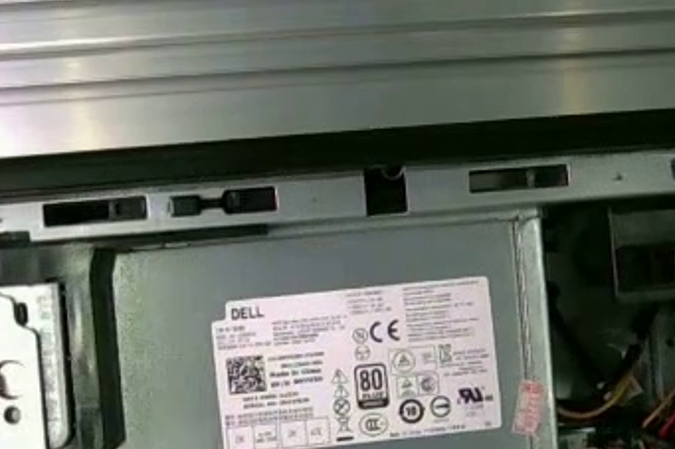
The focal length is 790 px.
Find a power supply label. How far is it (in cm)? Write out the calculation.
Location: (375, 362)
Edge pixels: (216, 381), (493, 351)
Size in the image = sqrt((493 - 216)^2 + (381 - 351)^2) = 279 px
Actual size ≈ 7.7 cm
Depth = focal length * actual size / size in the image = 790 * 7.7 / 279 = 21.8 cm
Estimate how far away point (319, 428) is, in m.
0.217
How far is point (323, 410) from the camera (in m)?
0.217
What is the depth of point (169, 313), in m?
0.214
